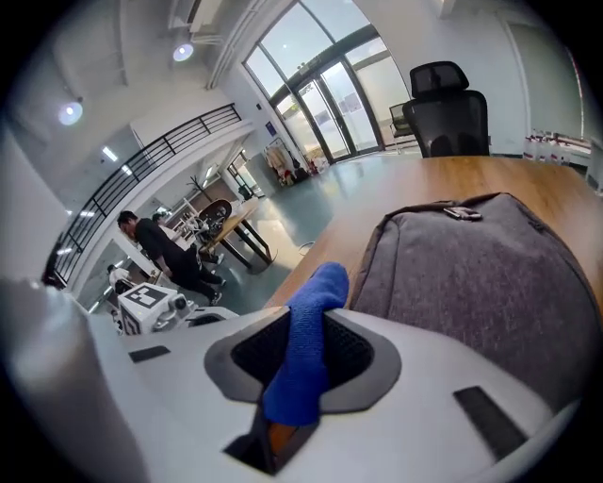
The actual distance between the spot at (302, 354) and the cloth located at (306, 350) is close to 0.004 m.
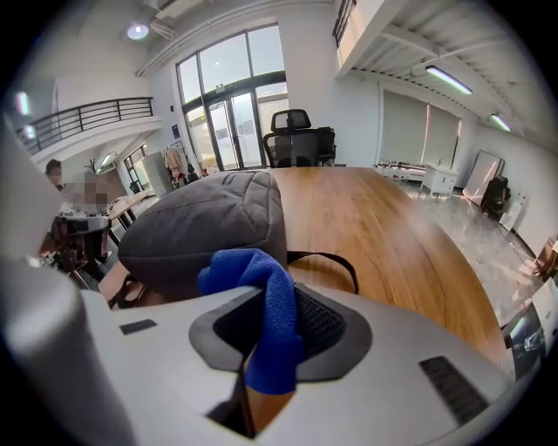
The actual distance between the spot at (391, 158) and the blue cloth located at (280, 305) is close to 4.438 m.
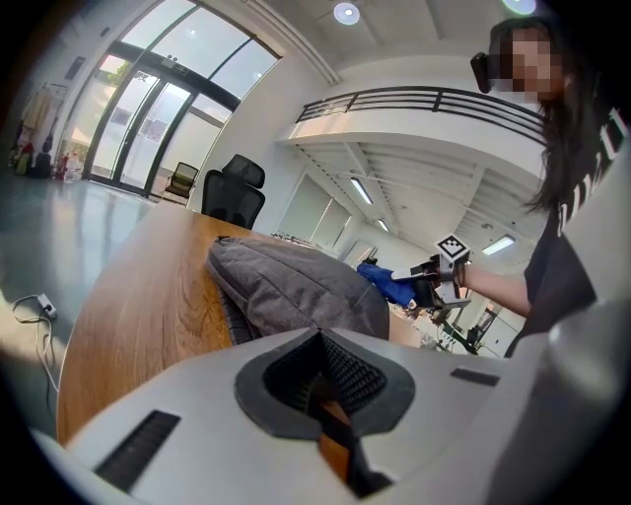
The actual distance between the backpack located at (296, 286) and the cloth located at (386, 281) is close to 0.253 m.
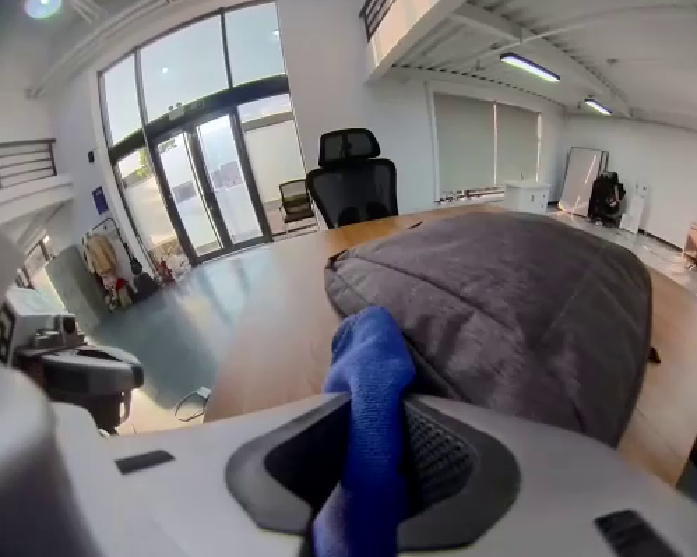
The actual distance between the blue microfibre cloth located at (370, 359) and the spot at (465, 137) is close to 4.622 m.
